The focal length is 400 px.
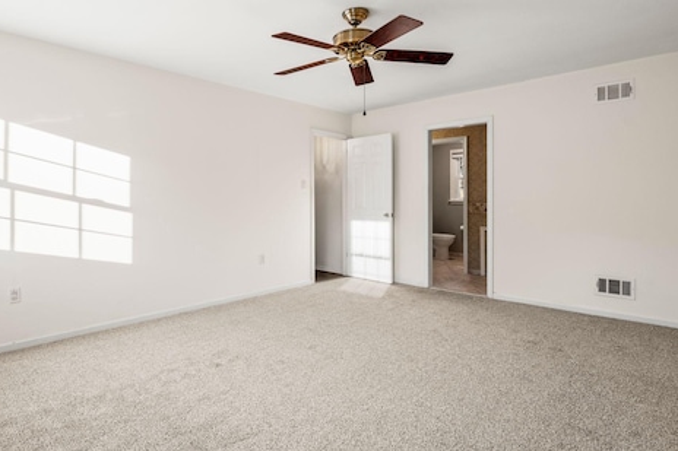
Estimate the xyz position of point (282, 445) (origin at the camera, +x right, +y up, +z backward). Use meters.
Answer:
(-0.27, -1.04, -2.02)

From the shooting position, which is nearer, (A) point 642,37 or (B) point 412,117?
(A) point 642,37

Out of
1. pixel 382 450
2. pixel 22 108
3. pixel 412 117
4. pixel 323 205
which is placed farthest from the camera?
pixel 323 205

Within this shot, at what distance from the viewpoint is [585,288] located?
14.2 feet

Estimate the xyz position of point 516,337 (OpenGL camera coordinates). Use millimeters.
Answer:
(1482, -927, -3568)

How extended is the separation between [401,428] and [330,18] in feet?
8.57

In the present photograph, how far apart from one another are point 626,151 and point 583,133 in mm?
404

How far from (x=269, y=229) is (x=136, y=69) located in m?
2.34

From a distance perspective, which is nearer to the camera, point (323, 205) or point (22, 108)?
point (22, 108)

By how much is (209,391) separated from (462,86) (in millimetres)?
4056

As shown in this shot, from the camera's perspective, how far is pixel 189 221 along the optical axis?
424cm

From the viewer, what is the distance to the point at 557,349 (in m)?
3.31

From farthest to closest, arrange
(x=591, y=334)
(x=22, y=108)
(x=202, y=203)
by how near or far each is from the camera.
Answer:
(x=202, y=203) → (x=591, y=334) → (x=22, y=108)

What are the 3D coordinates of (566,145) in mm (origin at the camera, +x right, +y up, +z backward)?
(2364, 858, -4296)

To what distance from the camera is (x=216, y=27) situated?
9.57 ft

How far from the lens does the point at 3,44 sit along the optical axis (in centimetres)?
292

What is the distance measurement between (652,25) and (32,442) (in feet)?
15.6

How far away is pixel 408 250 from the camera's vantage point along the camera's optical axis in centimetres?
564

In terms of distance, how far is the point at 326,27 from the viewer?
2.93 meters

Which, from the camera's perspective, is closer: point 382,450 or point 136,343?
point 382,450

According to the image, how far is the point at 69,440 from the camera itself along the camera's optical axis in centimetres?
202

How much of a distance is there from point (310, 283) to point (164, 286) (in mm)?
2079

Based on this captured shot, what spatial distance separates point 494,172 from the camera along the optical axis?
4797 millimetres
